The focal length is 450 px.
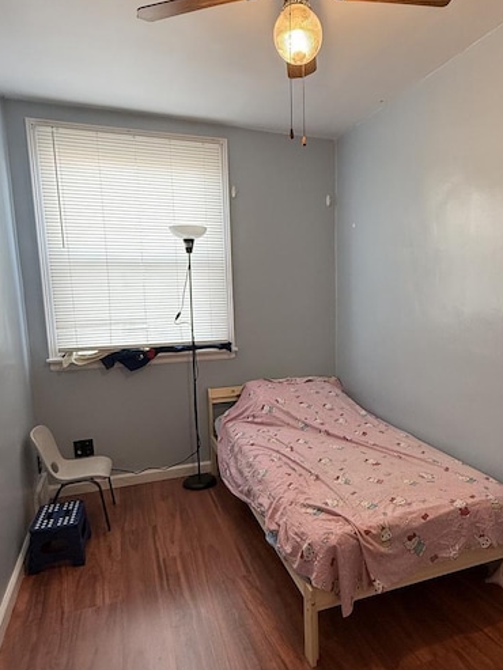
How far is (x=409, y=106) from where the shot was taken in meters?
2.73

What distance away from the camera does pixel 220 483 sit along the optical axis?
342 cm

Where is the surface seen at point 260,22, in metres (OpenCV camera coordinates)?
(0.06, -1.35, 2.09)

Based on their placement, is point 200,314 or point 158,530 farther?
point 200,314

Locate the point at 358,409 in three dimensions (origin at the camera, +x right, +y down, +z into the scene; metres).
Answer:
(0.80, 0.56, 3.21)

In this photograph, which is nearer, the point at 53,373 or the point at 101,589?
the point at 101,589

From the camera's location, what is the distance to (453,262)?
240 centimetres

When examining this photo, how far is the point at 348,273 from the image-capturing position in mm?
3562

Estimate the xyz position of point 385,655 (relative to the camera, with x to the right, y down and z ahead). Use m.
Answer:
(0.54, 1.30, 1.68)

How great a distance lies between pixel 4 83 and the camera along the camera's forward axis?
291 cm

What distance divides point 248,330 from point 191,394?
0.67 metres

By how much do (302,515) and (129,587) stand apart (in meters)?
1.05

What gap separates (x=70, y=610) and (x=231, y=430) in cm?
132

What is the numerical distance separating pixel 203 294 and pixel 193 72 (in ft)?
4.78

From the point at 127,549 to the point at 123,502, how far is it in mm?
624

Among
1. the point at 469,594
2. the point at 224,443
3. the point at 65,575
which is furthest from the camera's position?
the point at 224,443

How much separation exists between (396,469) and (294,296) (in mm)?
1837

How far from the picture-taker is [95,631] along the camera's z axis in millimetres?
1995

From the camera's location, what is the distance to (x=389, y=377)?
3063 mm

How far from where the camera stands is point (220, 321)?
361 cm

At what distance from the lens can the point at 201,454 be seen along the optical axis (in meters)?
3.62

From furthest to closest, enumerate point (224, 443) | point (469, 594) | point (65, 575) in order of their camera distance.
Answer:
point (224, 443) → point (65, 575) → point (469, 594)

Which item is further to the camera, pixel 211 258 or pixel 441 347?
pixel 211 258
